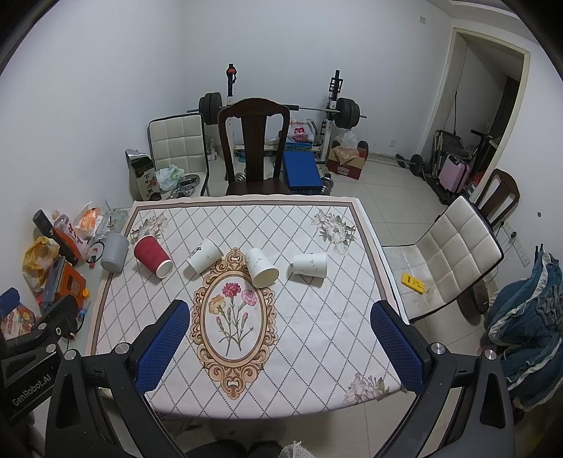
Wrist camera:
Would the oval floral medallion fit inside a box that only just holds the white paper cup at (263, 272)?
no
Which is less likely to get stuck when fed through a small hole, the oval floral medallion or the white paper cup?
the white paper cup
